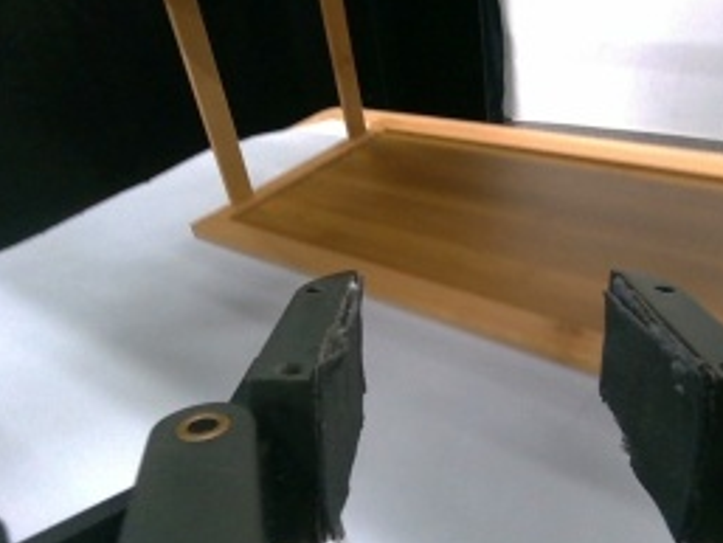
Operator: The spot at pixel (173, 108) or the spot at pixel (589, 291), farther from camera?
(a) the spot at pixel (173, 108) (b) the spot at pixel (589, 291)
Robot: a
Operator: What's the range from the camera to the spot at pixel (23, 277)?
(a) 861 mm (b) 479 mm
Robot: b
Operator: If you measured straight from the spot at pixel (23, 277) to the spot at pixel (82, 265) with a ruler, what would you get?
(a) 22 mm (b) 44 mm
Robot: b
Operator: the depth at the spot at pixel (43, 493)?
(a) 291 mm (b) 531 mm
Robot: a
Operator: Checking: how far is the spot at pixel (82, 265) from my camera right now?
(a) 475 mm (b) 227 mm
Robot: a
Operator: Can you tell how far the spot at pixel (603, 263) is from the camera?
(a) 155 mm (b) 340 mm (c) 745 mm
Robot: b
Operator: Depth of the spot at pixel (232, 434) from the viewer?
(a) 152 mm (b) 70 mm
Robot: b
